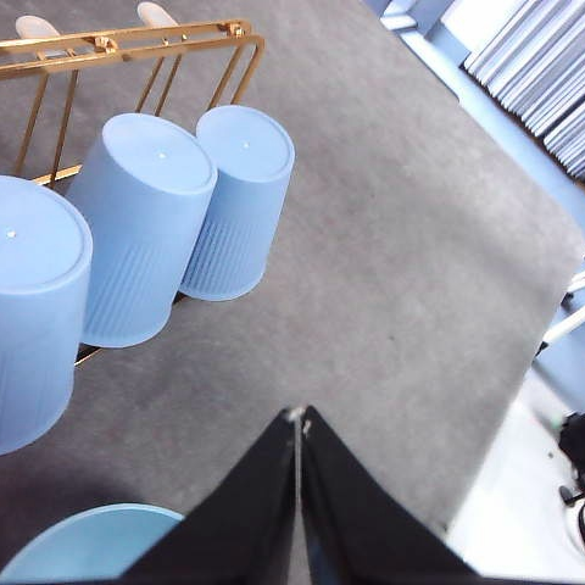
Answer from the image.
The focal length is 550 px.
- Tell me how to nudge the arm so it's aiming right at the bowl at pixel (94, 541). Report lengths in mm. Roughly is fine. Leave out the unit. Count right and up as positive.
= [-97, -132]
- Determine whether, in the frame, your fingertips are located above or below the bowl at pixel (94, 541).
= above
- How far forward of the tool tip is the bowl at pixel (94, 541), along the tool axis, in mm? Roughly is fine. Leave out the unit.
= 101
